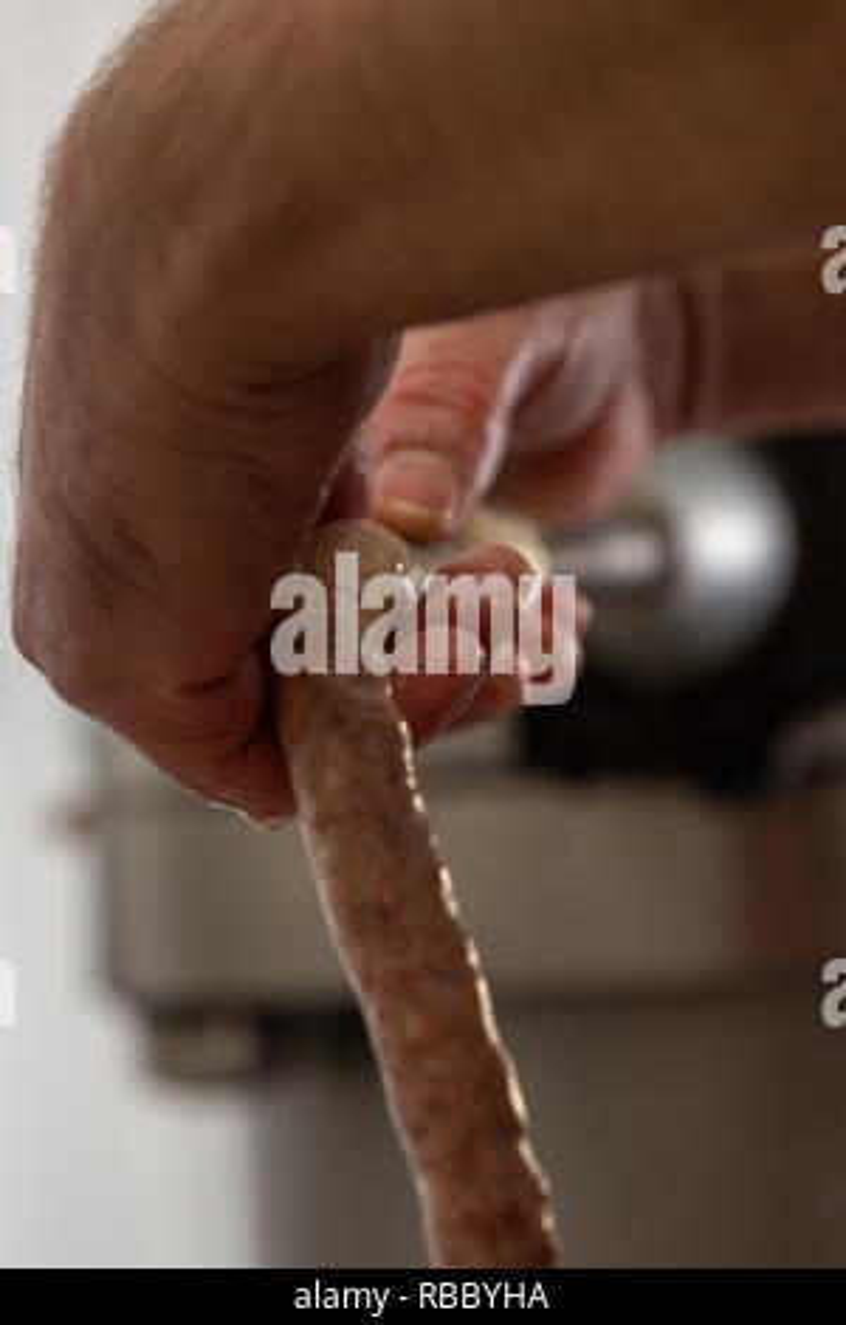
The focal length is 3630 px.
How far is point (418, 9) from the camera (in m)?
0.650
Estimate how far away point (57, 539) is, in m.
0.756
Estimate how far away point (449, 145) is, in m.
0.654
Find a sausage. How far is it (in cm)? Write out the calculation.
Location: (413, 951)
Opposite edges: (317, 534), (497, 1267)
Size in pixels = sqrt((497 - 317)**2 + (1267 - 534)**2) = 755 px
Real size ~ 15.0 cm
Depth = focal length * real size / size in pixels = 3630 * 15.0 / 755 = 72.1 cm
